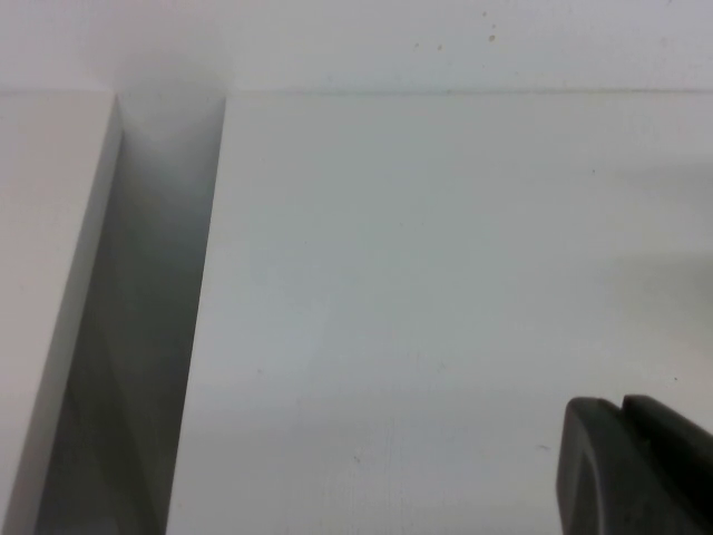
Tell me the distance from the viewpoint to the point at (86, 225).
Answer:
421 millimeters
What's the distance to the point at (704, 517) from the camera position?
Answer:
75 millimeters
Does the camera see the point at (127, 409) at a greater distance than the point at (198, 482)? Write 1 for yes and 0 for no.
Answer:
1
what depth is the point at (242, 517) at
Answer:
271 millimeters
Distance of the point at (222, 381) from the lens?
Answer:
324 millimeters
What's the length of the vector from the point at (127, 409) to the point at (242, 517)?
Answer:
514 millimeters
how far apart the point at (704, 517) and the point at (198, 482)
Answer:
239 millimeters
